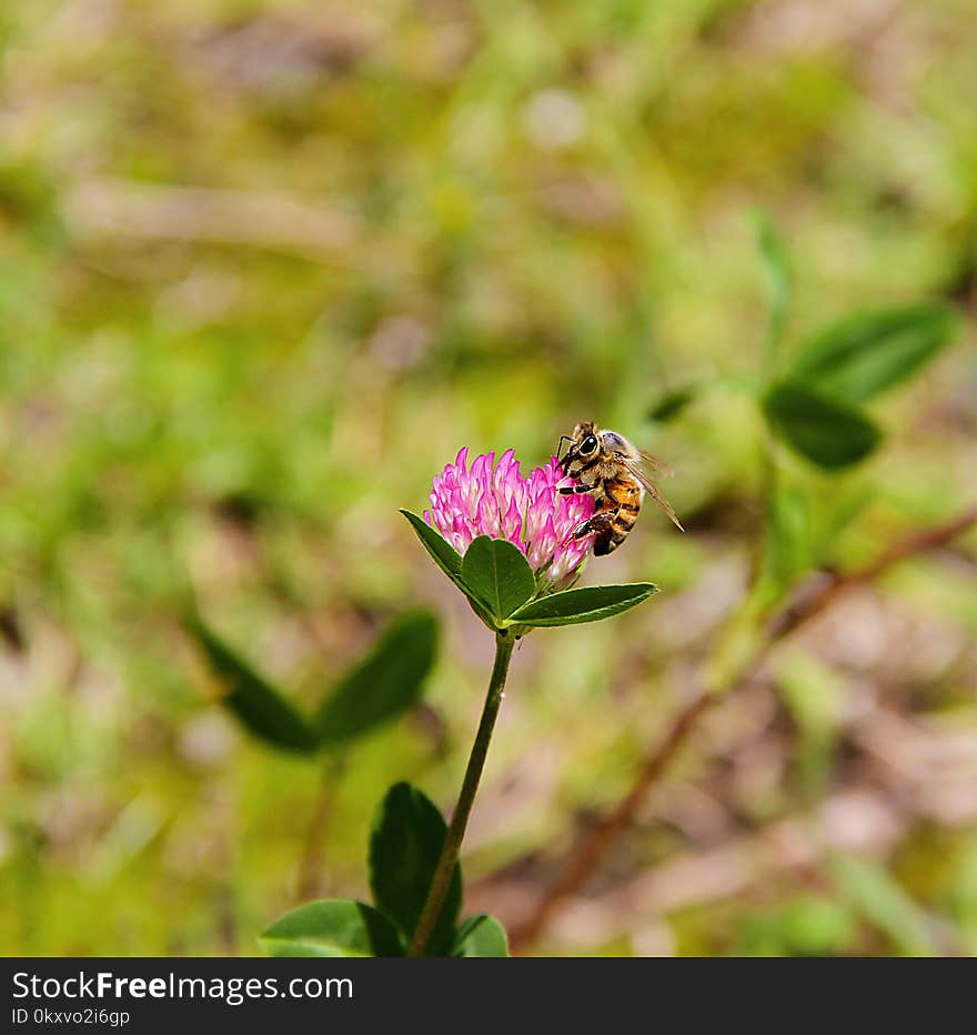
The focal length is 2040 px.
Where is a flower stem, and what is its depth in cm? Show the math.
Location: (465, 796)
Endpoints: (419, 954), (512, 632)
Size in the image = sqrt((512 - 419)**2 + (954 - 632)**2) = 335 px
Actual size ~ 2.9 cm
Depth = focal length * actual size / size in the image = 2040 * 2.9 / 335 = 17.7 cm
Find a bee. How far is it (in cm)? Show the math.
Location: (610, 483)
Endpoints: (587, 421), (626, 538)
Size in the image = sqrt((626 - 587)**2 + (538 - 421)**2) = 123 px
Actual size ~ 1.3 cm
Depth = focal length * actual size / size in the image = 2040 * 1.3 / 123 = 21.6 cm
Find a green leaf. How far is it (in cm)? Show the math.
Location: (412, 863)
Endpoints: (394, 785), (430, 954)
Size in the image = sqrt((430 - 394)**2 + (954 - 785)**2) = 173 px
Actual size ~ 1.7 cm
Depth = focal length * actual size / size in the image = 2040 * 1.7 / 173 = 20.0 cm
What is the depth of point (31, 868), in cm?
28.2
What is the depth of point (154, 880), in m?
0.29
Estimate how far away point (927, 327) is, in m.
0.25
